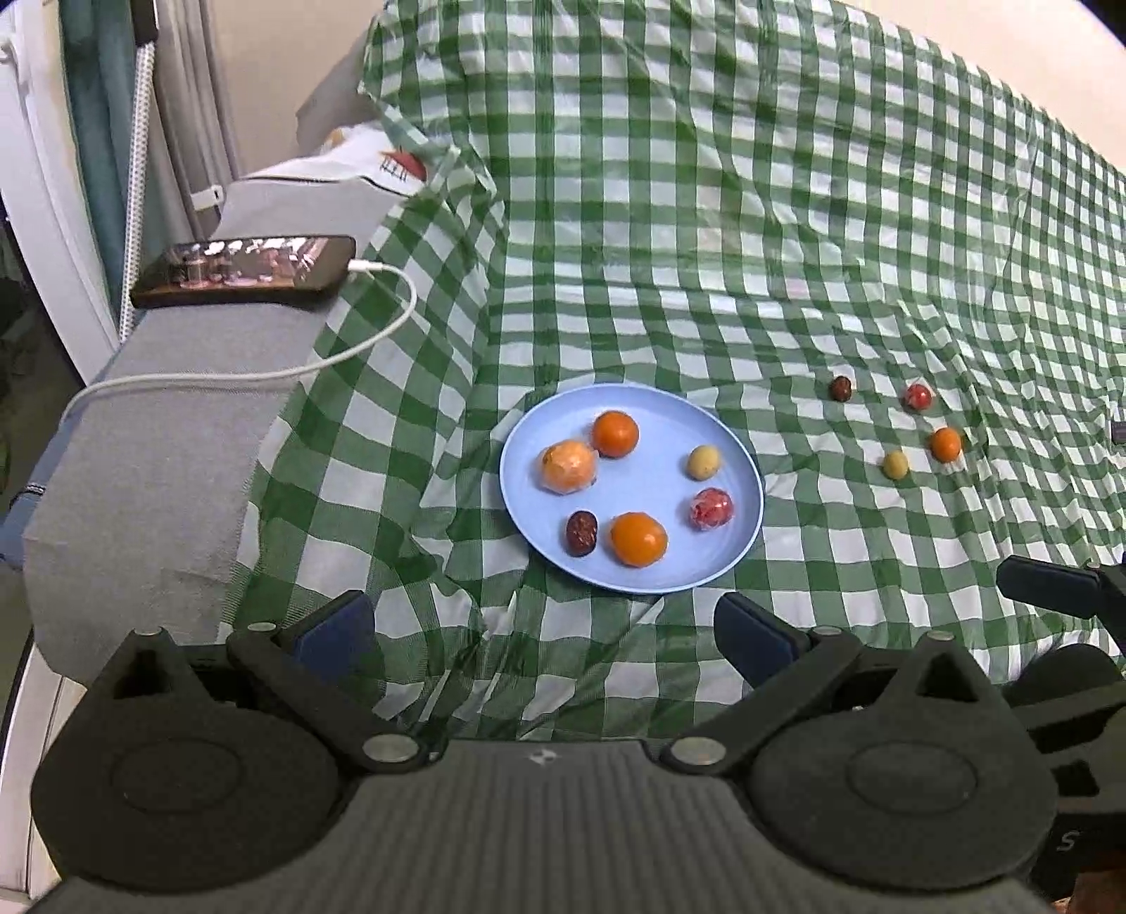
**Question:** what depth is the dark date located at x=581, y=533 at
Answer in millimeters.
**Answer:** approximately 355 millimeters

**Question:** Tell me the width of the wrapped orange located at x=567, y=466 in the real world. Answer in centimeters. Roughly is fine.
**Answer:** approximately 4 centimeters

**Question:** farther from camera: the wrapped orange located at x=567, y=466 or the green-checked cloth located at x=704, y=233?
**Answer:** the green-checked cloth

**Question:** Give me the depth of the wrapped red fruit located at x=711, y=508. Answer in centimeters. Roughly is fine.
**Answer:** approximately 37 centimeters

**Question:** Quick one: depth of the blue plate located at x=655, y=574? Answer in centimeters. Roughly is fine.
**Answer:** approximately 35 centimeters

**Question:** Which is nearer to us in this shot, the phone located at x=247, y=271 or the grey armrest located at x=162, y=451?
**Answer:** the grey armrest

